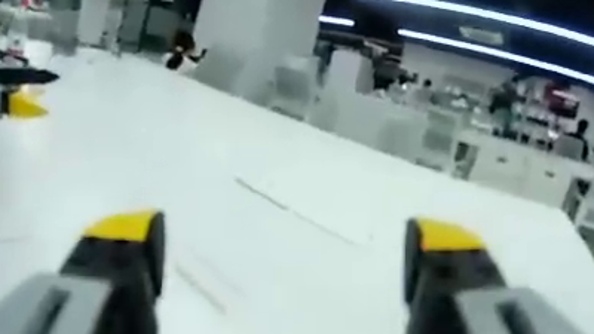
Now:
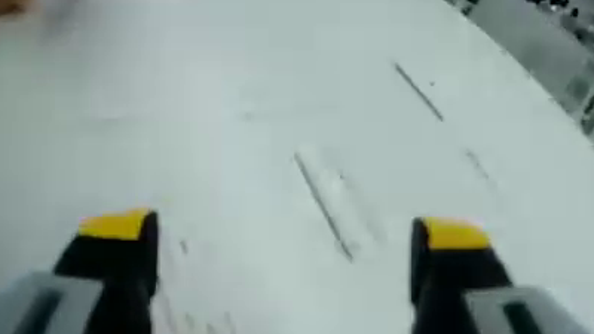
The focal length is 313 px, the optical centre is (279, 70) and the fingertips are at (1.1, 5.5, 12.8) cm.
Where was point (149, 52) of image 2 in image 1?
[38, 185]
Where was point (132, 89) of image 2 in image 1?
[31, 214]
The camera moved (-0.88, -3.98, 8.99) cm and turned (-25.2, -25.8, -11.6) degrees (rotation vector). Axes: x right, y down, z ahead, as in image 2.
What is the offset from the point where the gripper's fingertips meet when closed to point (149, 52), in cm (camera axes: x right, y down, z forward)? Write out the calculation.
Same point in image 1: (38, 185)
Lens distortion: too large to triangulate
Depth by eye ≈ 31.1 cm
Right of the camera ≈ -13.7 cm
Down from the camera ≈ -1.9 cm
Offset = (right, down, depth) − fingertips = (-13.7, -1.9, 31.1) − (1.1, 5.5, 12.8) = (-14.8, -7.4, 18.3) cm
Between the fingers? no
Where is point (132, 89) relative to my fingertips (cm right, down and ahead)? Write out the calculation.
Same point in image 1: (31, 214)
Lens distortion: too large to triangulate
Depth by eye ≈ 26.4 cm
Right of the camera ≈ -13.4 cm
Down from the camera ≈ 1.7 cm
Offset = (right, down, depth) − fingertips = (-13.4, 1.7, 26.4) − (1.1, 5.5, 12.8) = (-14.5, -3.8, 13.6) cm
Between the fingers? no
